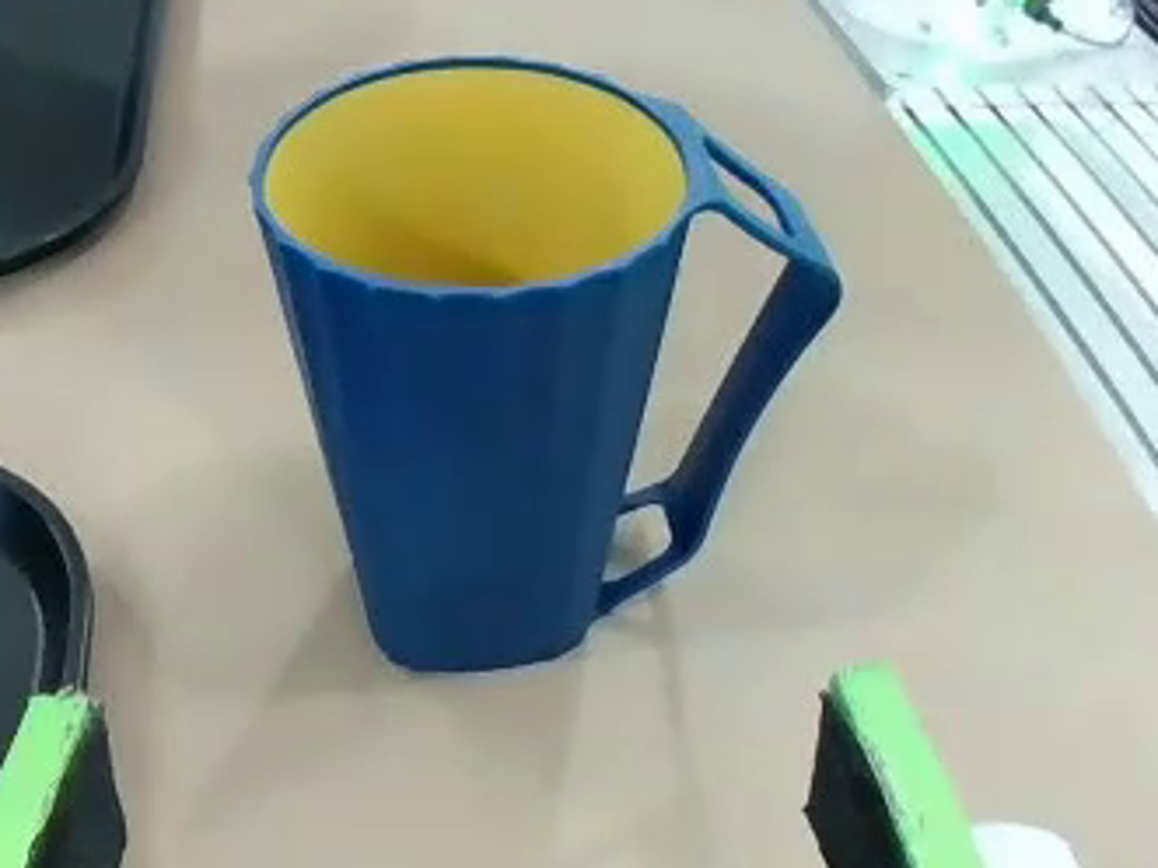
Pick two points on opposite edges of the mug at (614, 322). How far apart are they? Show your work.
True span: about 10.0 cm
Edges: (312, 406), (831, 263)
Span in pixels = sqrt((831 - 312)^2 + (406 - 263)^2) = 538 px
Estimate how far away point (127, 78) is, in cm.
47.6
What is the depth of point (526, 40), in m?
0.50
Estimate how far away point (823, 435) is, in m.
0.33
